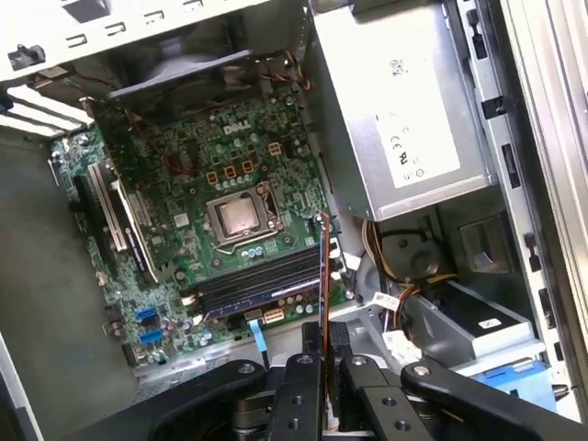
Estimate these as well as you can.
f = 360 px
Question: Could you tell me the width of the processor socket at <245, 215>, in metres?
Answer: Roughly 0.047 metres.

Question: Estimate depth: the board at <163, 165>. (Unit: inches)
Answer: Its depth is about 14.2 inches.

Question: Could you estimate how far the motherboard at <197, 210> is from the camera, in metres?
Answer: 0.364 metres or so.

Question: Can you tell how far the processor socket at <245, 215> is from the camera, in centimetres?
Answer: The depth is 36.0 centimetres.

